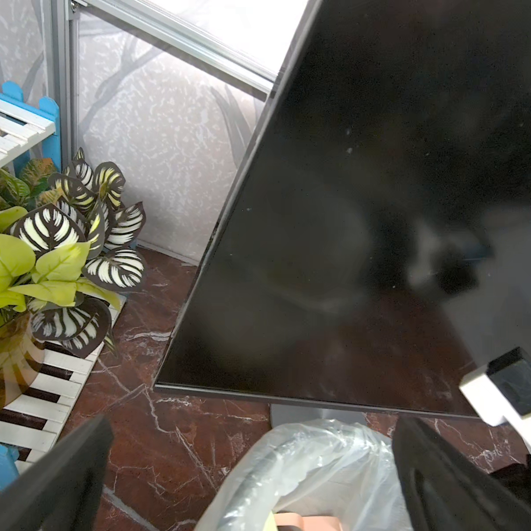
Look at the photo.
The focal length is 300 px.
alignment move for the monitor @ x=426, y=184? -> right by 87 millimetres and up by 54 millimetres
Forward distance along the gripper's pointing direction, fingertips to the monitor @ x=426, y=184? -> 86 millimetres
